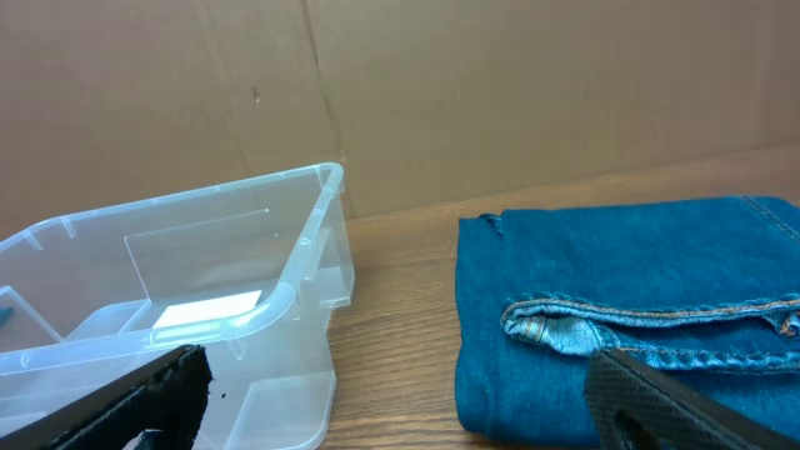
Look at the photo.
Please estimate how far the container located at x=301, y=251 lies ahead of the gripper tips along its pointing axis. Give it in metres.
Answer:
0.176 metres.
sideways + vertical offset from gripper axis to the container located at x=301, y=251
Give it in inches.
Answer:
Left 2.6 inches, then down 2.5 inches.
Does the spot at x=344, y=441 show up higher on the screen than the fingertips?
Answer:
No.
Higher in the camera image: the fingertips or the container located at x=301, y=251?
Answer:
The container located at x=301, y=251.
